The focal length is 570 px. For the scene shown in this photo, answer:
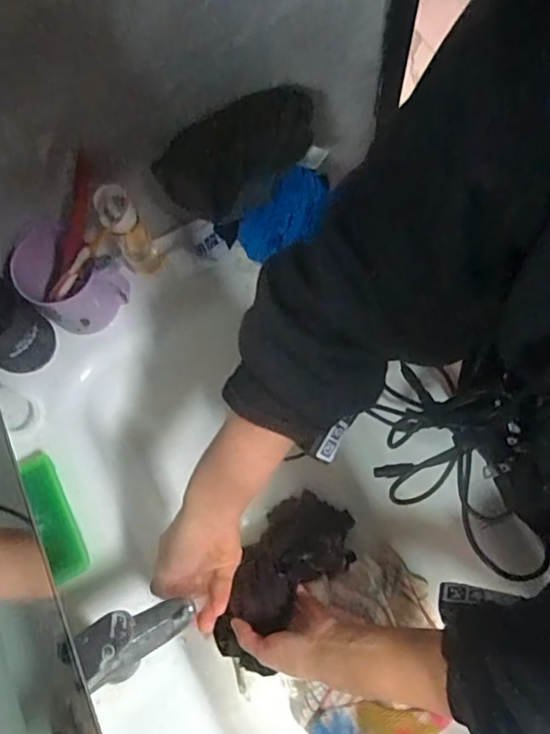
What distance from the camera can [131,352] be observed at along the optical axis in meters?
0.678

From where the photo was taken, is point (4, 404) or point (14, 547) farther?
point (4, 404)

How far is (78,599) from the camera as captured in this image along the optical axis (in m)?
0.564

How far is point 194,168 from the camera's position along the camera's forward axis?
0.589 meters

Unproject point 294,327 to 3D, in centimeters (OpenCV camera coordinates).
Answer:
(1.5, -2.7, 40.8)

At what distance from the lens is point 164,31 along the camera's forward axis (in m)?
0.504

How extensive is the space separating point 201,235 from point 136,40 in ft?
0.728

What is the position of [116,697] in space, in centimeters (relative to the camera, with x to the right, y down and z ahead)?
(-15.1, 31.7, 52.5)

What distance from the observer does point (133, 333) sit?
2.207ft

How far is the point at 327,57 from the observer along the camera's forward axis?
60.0 cm

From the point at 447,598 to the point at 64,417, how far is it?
0.453 meters

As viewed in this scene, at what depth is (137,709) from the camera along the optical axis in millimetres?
532

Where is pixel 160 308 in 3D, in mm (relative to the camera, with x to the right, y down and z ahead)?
(-134, -66, 675)

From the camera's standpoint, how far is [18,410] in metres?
0.636

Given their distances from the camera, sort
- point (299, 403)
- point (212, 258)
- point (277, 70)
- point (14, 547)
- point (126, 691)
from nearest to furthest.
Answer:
point (299, 403) → point (14, 547) → point (126, 691) → point (277, 70) → point (212, 258)

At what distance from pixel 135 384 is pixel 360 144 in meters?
0.409

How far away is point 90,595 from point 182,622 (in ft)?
0.540

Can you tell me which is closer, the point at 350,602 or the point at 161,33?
the point at 161,33

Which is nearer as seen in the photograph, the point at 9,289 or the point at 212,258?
the point at 9,289

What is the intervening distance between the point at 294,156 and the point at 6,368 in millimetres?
393

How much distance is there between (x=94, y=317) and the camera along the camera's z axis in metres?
0.665

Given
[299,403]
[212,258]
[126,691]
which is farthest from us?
[212,258]

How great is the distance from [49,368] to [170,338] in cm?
14.1
